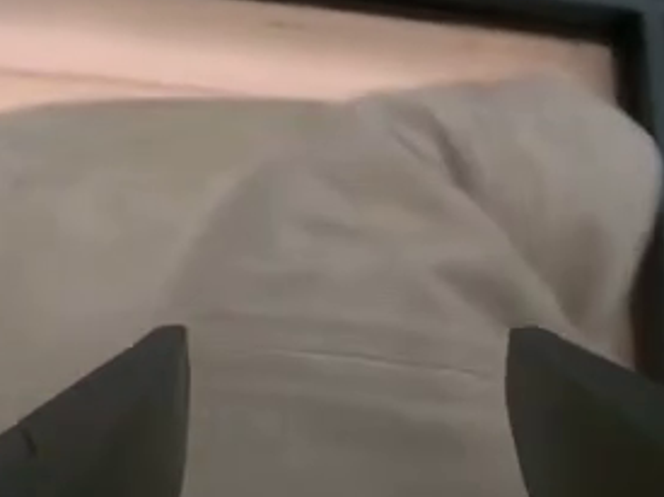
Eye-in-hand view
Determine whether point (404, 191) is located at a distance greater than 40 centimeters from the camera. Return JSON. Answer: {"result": false}
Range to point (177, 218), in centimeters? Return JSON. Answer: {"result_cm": 20.6}
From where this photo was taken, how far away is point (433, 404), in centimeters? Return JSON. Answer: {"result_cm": 18.0}
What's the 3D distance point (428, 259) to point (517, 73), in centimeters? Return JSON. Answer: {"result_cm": 9.7}
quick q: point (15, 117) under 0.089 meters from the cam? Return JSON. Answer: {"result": false}
